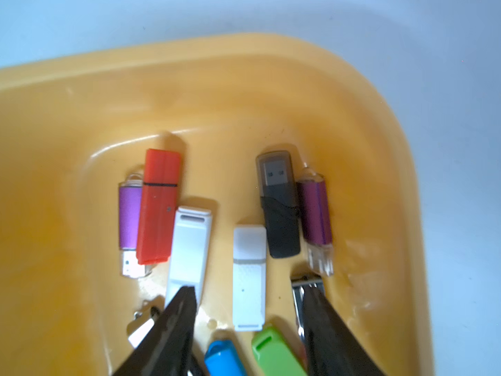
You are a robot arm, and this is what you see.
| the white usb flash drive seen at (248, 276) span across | 0.02 m |
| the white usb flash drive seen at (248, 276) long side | 0.06 m |
